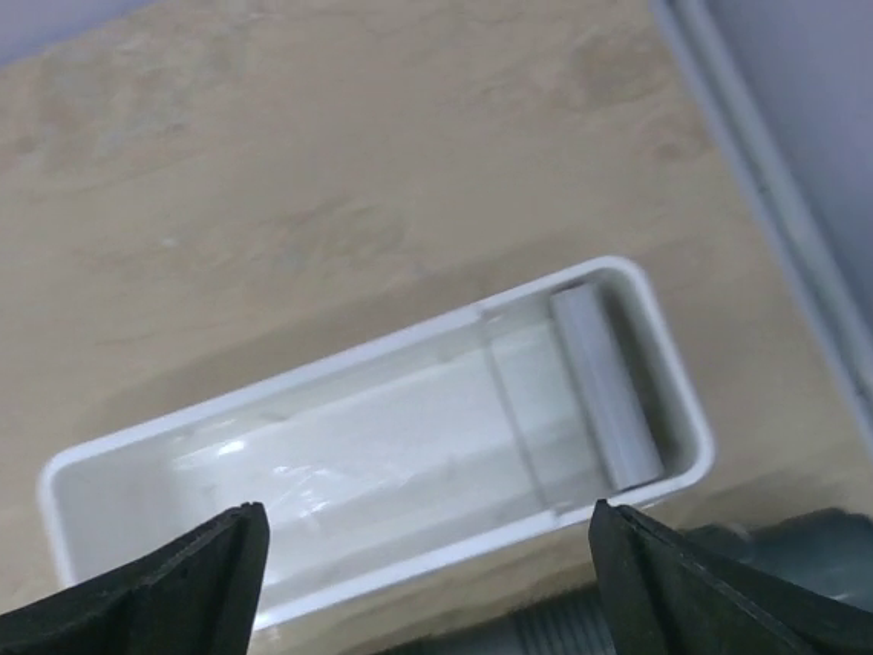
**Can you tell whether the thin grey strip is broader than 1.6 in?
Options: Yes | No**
No

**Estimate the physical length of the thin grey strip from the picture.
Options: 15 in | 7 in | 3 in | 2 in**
3 in

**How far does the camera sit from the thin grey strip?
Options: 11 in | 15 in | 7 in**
11 in

